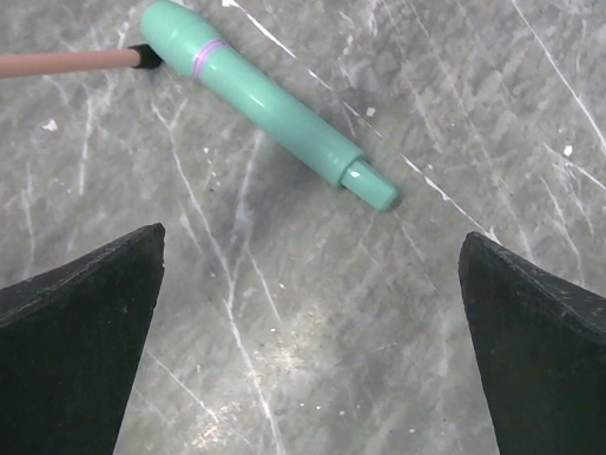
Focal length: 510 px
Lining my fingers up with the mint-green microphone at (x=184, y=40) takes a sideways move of 4 inches left.
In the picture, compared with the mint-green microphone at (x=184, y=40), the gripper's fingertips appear lower.
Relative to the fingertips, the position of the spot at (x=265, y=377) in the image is lower.
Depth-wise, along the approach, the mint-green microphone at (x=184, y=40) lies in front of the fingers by 9 inches.
